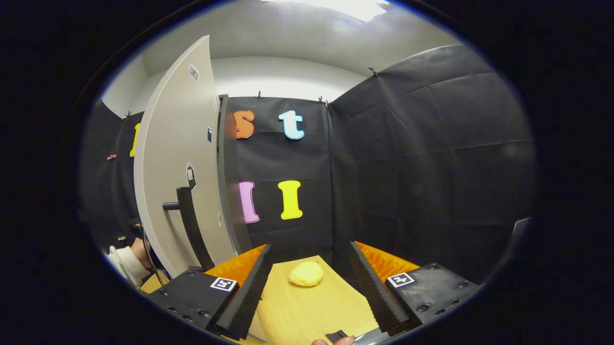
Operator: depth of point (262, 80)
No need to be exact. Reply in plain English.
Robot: The camera is 97 cm from point (262, 80).
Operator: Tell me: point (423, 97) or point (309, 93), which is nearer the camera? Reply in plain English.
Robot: Should be point (423, 97).
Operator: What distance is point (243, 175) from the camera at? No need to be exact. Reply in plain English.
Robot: Maybe 84 cm.
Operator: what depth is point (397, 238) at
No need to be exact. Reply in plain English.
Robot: 55 cm, roughly.
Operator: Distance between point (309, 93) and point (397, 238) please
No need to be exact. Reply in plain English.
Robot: Just about 127 cm.
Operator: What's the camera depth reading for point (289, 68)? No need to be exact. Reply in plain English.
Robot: Somewhere near 107 cm.
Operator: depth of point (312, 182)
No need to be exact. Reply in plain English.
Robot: About 98 cm from the camera.
